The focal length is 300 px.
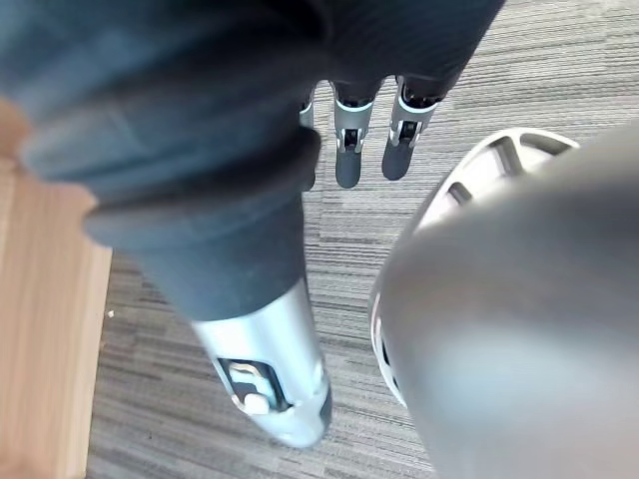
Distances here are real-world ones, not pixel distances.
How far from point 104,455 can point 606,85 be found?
1.332m

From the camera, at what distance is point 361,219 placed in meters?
0.608

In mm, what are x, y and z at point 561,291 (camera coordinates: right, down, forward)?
(51, 8, 61)

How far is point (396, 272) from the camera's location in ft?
0.322

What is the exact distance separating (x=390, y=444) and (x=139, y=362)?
63.0 centimetres

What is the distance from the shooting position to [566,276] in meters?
0.062

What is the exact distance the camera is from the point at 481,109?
21.54 inches

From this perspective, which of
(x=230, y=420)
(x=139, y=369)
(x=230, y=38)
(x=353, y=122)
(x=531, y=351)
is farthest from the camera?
(x=139, y=369)

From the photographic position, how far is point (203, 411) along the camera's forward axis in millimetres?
696

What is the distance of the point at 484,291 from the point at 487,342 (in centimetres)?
1.1

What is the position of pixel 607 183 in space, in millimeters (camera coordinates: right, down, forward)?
(70, -16, 70)

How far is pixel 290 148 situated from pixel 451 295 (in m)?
0.055

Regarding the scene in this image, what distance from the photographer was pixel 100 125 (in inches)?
1.53

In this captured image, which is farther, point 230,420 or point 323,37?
point 230,420

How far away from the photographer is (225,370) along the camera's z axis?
68 mm

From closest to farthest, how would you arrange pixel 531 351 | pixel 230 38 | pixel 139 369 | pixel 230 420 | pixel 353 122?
pixel 230 38
pixel 531 351
pixel 353 122
pixel 230 420
pixel 139 369

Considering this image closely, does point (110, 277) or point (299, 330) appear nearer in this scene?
point (299, 330)

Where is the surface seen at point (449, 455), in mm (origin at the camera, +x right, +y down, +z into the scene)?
(35, 52, 76)

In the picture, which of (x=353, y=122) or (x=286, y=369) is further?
(x=353, y=122)

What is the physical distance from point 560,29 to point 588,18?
0.045m

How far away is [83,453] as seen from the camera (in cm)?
79.3

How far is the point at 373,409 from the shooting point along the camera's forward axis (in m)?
0.563
